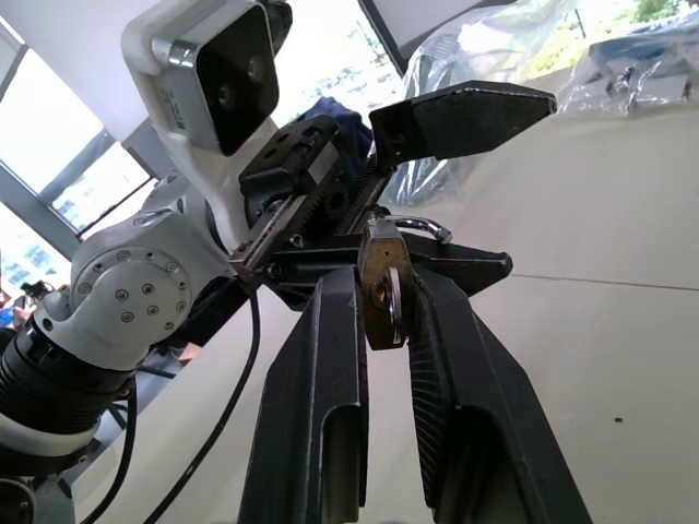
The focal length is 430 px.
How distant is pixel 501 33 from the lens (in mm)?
483

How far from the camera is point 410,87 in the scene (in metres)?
0.523

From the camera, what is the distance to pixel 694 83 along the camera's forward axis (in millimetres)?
342

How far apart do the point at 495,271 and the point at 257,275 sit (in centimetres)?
7.3

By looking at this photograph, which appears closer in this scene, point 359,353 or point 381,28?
point 359,353

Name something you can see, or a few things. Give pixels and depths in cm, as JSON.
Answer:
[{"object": "brass padlock", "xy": [384, 286], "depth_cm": 9.0}]

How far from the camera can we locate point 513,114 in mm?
142

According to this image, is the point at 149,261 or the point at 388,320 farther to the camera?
the point at 149,261

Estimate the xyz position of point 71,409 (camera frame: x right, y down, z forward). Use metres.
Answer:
(-0.128, 0.069, 0.200)

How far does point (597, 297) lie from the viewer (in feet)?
0.857

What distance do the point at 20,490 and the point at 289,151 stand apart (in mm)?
199

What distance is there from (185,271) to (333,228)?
0.267ft

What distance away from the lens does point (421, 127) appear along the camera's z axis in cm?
15.9

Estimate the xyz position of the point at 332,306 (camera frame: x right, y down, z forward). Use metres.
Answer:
(-0.002, 0.008, 0.076)

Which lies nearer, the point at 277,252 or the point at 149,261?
the point at 277,252

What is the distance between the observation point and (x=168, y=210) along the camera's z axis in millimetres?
193

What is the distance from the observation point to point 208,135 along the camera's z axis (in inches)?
5.43

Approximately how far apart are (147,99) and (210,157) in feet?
0.084
